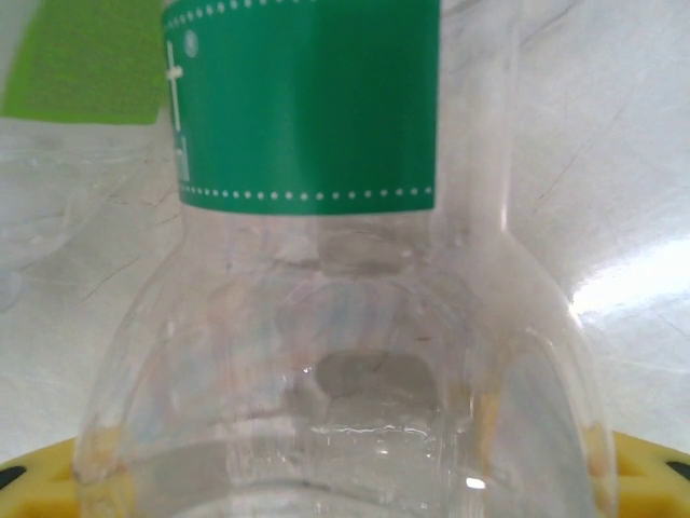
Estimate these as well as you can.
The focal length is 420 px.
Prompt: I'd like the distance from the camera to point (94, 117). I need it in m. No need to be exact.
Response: 0.10

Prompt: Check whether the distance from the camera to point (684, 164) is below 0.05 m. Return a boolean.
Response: false

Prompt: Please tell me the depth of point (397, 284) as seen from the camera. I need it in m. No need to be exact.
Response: 0.09

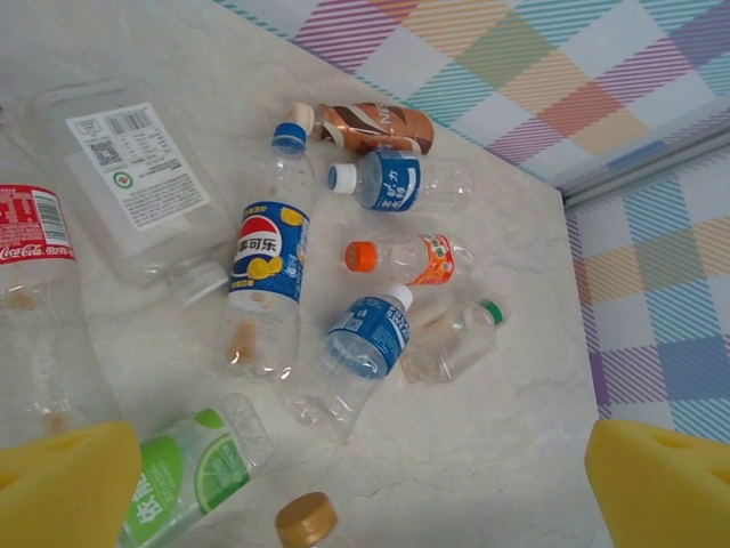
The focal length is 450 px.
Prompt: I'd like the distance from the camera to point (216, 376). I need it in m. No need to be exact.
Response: 0.35

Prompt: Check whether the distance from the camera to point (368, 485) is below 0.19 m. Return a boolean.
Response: false

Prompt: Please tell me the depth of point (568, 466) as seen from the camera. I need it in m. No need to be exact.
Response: 0.60

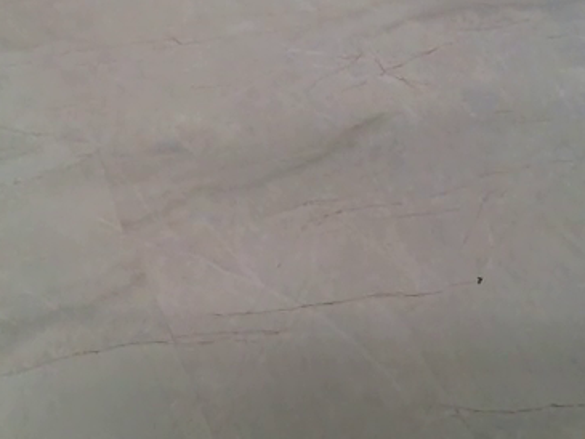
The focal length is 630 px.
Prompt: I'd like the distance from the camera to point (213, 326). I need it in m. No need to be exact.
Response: 0.18

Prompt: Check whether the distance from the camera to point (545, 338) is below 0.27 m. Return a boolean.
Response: true

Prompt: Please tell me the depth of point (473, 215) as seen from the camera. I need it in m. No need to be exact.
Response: 0.19

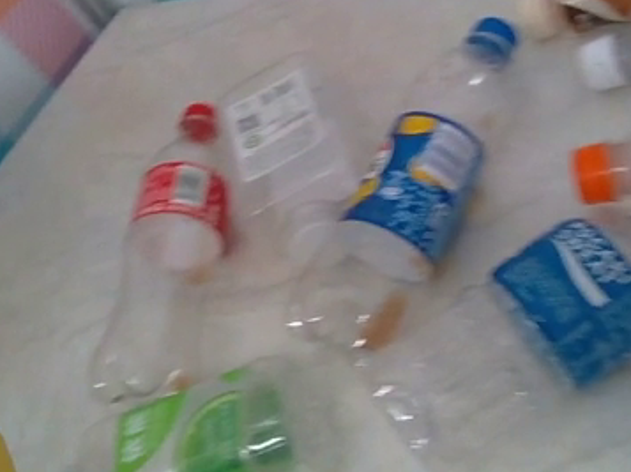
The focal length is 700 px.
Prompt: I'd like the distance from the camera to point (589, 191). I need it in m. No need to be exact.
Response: 0.34

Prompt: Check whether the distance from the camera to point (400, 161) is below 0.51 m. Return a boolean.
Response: true

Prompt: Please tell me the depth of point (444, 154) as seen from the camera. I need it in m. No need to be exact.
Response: 0.37

